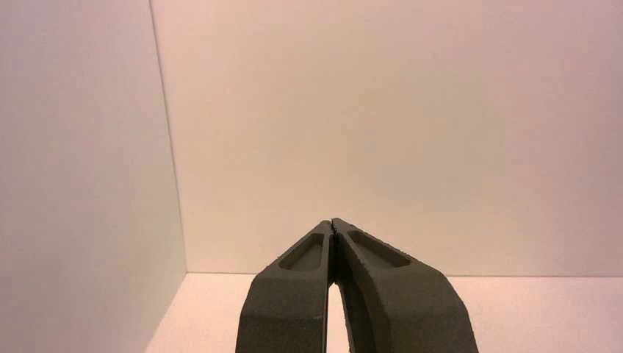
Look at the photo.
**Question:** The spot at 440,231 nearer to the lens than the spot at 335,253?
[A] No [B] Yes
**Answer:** A

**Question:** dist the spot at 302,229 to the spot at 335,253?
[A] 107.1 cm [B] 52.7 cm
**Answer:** B

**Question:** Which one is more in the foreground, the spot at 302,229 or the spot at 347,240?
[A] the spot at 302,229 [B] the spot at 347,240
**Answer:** B

